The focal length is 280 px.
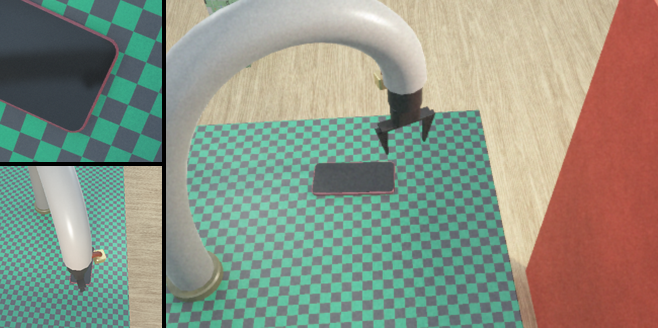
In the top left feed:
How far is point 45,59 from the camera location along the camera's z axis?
0.666 ft

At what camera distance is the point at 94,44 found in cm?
19.7

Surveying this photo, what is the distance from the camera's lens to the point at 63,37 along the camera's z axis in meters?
0.199

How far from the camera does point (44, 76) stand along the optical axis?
205 millimetres

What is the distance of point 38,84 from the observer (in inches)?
8.15

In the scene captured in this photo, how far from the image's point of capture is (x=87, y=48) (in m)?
0.198

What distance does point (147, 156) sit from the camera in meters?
0.215

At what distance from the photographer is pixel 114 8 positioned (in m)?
0.199
